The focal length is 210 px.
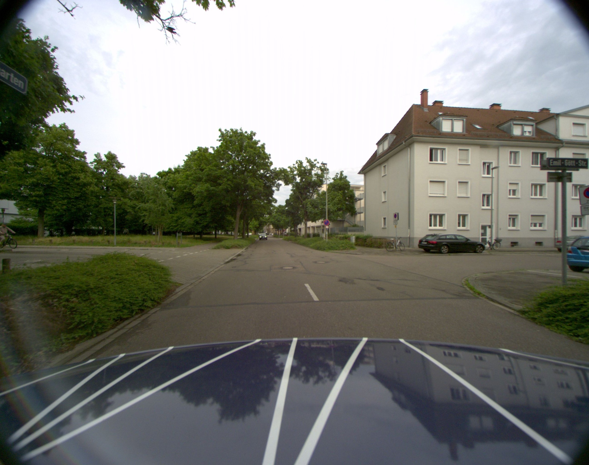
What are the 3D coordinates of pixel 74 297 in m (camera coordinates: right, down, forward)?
(-3.45, 0.98, 3.23)

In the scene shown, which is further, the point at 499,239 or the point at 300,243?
the point at 300,243

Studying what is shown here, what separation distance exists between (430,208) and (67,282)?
2282cm

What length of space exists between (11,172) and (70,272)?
24074 mm

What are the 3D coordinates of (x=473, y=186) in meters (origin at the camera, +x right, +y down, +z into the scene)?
(16.80, -4.59, 19.52)

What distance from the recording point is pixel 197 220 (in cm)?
2832

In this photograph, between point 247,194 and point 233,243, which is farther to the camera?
point 247,194

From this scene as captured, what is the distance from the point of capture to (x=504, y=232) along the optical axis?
19.9 metres

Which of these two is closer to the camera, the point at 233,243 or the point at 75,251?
the point at 75,251

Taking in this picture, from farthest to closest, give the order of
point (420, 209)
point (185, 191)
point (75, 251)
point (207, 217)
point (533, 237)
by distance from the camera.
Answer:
point (207, 217), point (185, 191), point (533, 237), point (420, 209), point (75, 251)

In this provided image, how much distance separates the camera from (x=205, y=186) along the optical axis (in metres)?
20.3

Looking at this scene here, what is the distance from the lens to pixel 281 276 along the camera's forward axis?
26.1 feet

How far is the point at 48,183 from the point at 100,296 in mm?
25592

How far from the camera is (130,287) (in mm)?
4132

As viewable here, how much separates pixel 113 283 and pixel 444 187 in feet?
78.5

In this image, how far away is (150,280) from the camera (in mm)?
4829

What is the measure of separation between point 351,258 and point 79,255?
16588mm

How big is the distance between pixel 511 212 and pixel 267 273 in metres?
25.1

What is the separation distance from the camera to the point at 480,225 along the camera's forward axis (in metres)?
19.8

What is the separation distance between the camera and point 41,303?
10.0ft

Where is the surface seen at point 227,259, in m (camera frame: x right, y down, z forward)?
(-4.27, 1.54, 13.03)

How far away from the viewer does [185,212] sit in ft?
95.0

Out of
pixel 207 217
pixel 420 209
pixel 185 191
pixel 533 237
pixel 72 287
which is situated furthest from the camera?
pixel 207 217
